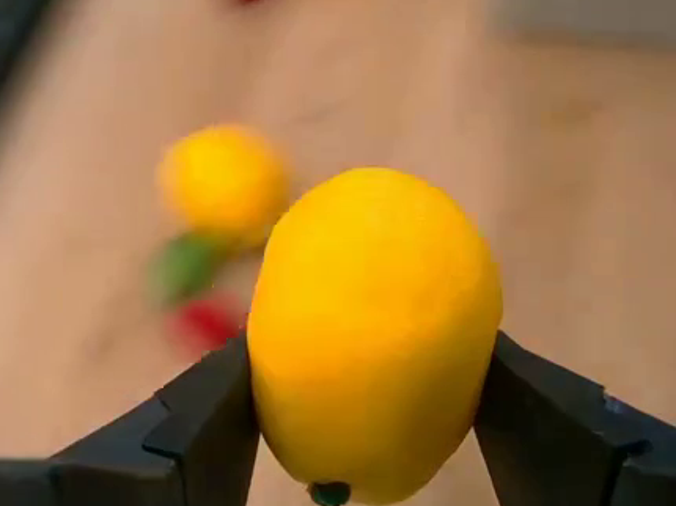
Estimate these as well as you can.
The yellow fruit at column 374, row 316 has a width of 41 mm.
